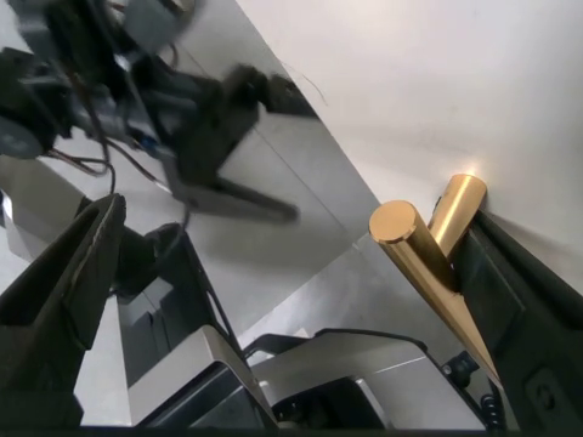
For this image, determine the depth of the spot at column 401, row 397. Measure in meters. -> 0.619 meters.
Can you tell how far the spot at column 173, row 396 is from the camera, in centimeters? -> 43.0 centimeters.
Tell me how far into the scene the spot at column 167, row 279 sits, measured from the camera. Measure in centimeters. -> 61.0 centimeters.
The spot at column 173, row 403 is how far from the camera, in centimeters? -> 42.3 centimeters.
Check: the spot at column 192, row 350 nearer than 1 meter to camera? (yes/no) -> Yes.
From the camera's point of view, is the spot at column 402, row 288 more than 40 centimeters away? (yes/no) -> Yes.
